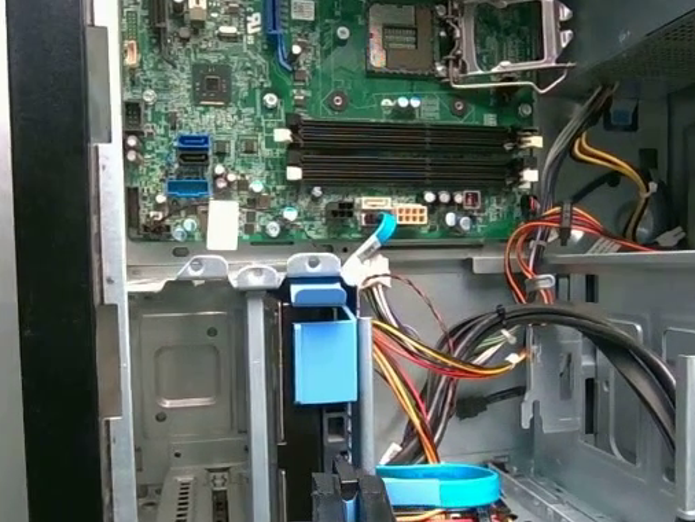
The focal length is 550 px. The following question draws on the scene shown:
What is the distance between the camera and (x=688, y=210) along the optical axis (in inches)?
14.54

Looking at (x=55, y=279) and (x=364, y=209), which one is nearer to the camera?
(x=55, y=279)

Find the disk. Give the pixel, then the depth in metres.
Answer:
(326, 355), 0.173 metres

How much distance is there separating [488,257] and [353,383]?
0.20 metres

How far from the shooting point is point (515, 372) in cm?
35.6

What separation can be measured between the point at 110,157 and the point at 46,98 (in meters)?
0.02

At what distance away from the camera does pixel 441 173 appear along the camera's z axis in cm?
32.7

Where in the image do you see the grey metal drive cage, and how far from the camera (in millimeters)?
(192, 375), 311 millimeters

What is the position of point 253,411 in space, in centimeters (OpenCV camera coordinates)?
(-3.0, 4.8, 17.0)

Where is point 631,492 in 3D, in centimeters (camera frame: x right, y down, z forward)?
(14.1, 11.5, 27.1)

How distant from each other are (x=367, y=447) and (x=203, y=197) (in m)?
0.17

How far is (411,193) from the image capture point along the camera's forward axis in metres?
0.33

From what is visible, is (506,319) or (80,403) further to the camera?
(506,319)

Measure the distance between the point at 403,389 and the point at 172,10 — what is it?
9.29 inches

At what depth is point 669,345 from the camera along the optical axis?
248mm

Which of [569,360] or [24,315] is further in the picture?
[569,360]

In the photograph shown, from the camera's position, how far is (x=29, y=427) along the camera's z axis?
5.33 inches

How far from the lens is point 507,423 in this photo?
359mm

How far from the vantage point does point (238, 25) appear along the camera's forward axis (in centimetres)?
30.6
